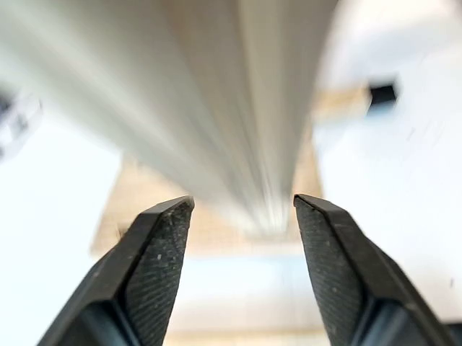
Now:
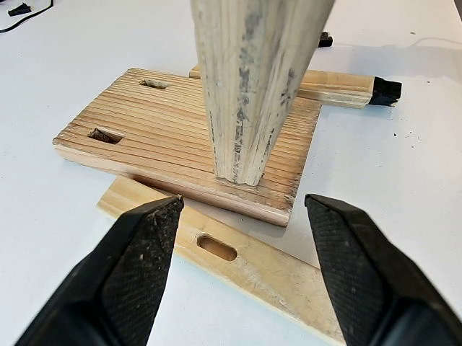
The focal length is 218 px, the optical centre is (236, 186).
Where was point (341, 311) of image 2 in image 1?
on the gripper
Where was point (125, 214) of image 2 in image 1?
on the gripper
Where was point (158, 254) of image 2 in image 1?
on the gripper
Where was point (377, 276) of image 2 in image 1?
on the gripper
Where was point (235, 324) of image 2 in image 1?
out of view
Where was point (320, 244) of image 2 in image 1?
on the gripper
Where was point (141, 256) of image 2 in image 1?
on the gripper
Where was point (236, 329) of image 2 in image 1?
out of view
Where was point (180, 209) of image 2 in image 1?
on the gripper
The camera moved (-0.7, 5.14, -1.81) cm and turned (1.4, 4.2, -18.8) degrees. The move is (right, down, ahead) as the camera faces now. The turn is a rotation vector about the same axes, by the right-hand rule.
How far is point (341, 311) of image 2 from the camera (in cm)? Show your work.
Same point in image 1: it moves with the camera, so can't triangulate
Depth ≈ 6.9 cm
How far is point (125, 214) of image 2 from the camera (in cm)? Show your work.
Same point in image 1: it moves with the camera, so can't triangulate
Depth ≈ 7.2 cm
